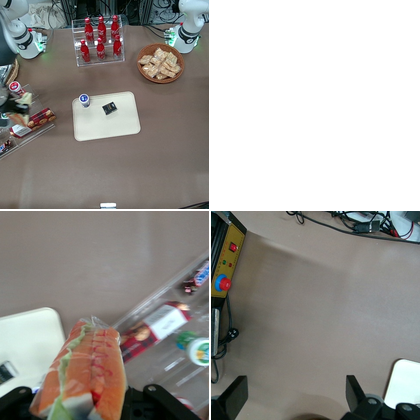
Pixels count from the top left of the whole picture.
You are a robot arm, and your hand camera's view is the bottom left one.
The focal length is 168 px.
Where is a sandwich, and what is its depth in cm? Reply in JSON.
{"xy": [85, 372], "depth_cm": 8.8}
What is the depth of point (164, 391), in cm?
11.1
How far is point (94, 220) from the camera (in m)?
0.457
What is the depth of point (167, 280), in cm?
47.1
